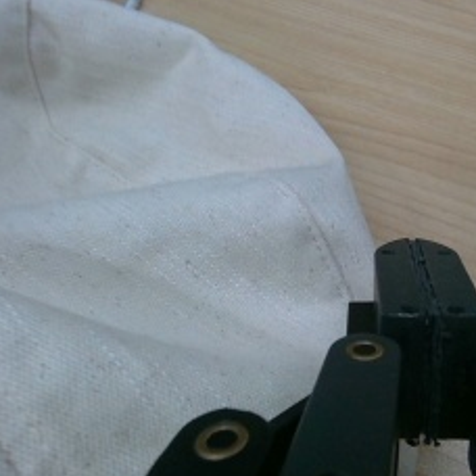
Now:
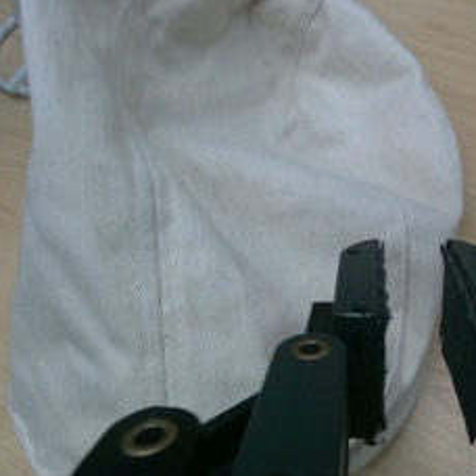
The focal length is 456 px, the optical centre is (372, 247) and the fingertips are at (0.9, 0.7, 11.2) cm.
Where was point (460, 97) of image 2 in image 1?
[457, 85]
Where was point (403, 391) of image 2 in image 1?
out of view
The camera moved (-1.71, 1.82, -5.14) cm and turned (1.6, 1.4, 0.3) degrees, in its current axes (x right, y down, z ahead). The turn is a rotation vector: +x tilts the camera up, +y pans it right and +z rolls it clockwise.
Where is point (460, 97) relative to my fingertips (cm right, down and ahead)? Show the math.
Match in image 1: (457, 85)
Lens distortion: small
Corrected for the turn = (457, 85) rotated by (-1.6, -1.4, -0.3) degrees = (444, 99)
Disparity in x = 444 - 460 = -16 px
Pixels from centre = 444 - 372 = 72 px
Depth = (focal length · move right - pixels from centre · move ahead) / disparity = (456 · (-1.71) - 72 · (-5.14)) / (-16) = (-779.76 - (-370.08)) / (-16) = -409.68 / (-16) = 25.6 cm
Right of the camera = (x - centre x) · depth / focal length = (460 - 372) · 25.6 / 456 = 4.9 cm
Down from the camera = (y - centre y) · depth / focal length = (97 - 247) · 25.6 / 456 = -8.4 cm
Offset = (right, down, depth) - fingertips = (4.9, -8.4, 25.6) - (0.9, 0.7, 11.2) = (4.0, -9.1, 14.4) cm
Between the fingers? no
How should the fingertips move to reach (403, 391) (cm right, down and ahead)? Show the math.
Match in image 1: out of view, so can't triangulate
Depth by eye ≈ 15.6 cm
Right of the camera = (x - centre x) · depth / focal length = (403 - 372) · 15.6 / 456 = 1.1 cm
Down from the camera = (y - centre y) · depth / focal length = (391 - 247) · 15.6 / 456 = 4.9 cm
Offset = (right, down, depth) - fingertips = (1.1, 4.9, 15.6) - (0.9, 0.7, 11.2) = (0.2, 4.2, 4.4) cm
Between the fingers? no
